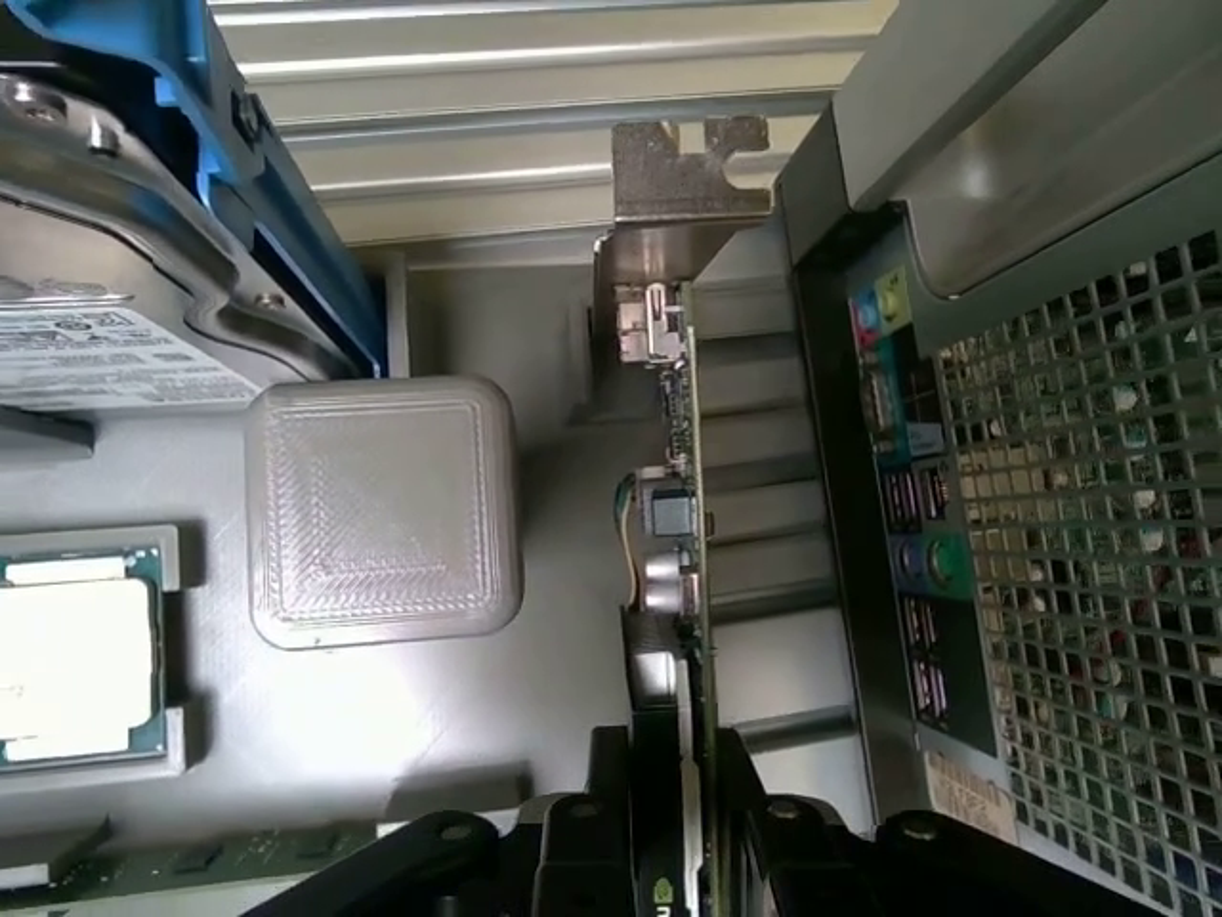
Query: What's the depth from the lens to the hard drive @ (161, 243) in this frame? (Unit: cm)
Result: ~10 cm
